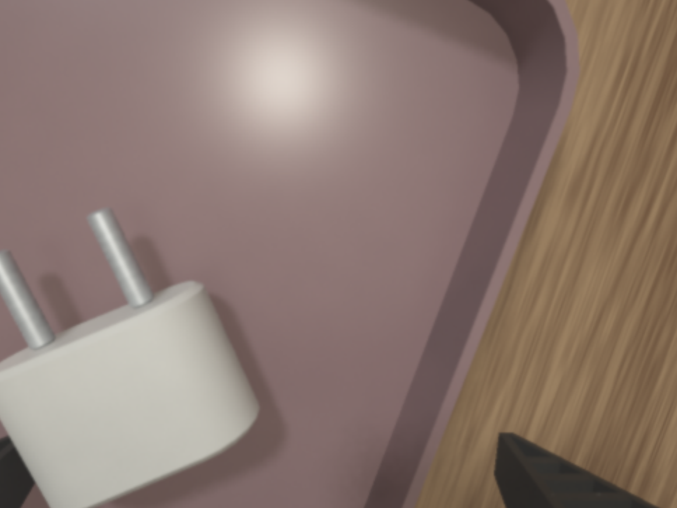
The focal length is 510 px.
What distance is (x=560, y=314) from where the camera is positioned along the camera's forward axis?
0.379ft

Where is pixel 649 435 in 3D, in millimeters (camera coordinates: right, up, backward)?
(73, -43, -123)

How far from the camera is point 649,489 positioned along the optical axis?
0.125 m

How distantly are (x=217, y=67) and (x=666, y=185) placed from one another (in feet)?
0.321

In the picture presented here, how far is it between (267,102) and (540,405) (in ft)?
0.293

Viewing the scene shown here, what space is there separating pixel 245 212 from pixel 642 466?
0.110 metres

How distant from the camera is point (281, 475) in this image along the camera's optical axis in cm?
11.1

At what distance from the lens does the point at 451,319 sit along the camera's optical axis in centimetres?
10.1

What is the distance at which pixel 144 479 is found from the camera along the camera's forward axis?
0.283ft

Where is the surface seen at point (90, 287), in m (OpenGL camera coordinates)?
(-0.049, -0.007, -0.100)

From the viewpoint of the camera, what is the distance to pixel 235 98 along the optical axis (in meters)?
0.097

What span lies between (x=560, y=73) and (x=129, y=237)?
8.4 cm

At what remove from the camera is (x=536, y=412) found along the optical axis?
11.9 cm

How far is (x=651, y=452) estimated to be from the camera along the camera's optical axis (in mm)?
124
